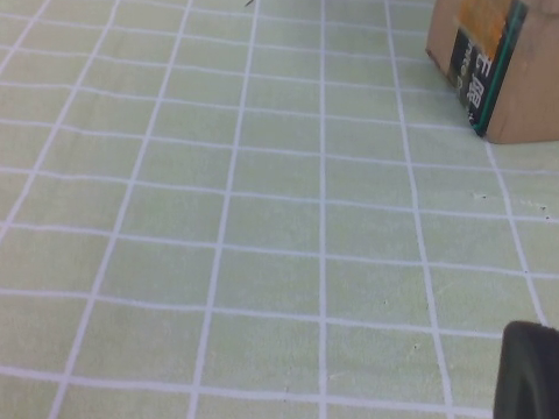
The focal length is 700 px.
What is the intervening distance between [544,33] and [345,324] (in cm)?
17.8

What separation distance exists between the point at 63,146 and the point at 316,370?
0.186 meters

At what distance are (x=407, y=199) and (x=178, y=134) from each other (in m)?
0.127

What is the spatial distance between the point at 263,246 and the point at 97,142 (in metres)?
0.115

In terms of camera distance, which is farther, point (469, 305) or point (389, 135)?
point (389, 135)

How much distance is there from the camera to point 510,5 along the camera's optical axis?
35.4cm

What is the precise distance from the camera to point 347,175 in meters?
0.361

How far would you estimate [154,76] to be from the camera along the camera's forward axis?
16.71 inches

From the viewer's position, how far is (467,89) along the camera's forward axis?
1.335 feet

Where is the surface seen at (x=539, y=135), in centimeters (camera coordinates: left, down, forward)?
(-14.3, -4.1, 38.8)

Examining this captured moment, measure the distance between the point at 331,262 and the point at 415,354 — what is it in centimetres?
5.8

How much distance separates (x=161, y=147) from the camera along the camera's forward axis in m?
0.371

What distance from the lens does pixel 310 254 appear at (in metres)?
0.315

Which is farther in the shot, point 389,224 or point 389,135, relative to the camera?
point 389,135

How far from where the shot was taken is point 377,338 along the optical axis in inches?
11.02

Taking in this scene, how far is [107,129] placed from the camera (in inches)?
14.96

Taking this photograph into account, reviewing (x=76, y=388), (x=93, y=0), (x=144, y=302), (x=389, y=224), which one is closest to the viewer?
(x=76, y=388)

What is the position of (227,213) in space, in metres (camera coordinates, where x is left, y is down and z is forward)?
(0.025, 0.002, 0.333)

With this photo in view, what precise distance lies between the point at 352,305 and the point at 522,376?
20.3cm

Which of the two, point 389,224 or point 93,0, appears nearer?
point 389,224

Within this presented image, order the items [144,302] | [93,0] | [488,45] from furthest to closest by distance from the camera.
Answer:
[93,0] → [488,45] → [144,302]

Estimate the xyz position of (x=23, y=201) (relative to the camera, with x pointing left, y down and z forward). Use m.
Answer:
(0.119, -0.003, 0.332)

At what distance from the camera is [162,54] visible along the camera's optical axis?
44.6 cm
